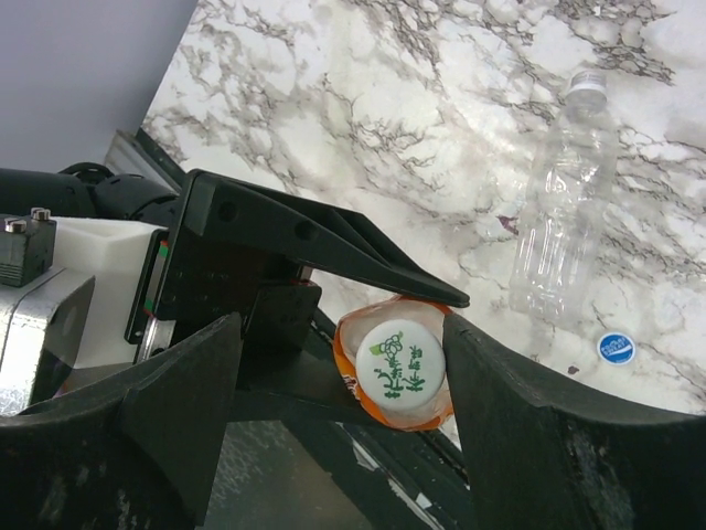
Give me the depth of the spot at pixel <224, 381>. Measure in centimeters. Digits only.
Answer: 12.9
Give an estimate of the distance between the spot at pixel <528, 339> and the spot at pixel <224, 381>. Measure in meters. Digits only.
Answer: 0.352
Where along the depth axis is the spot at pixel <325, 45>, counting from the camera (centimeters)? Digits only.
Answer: 50.3
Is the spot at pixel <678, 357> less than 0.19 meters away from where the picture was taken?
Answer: no
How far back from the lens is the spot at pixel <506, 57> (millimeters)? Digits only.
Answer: 412
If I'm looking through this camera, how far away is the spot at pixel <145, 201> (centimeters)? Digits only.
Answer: 22.8
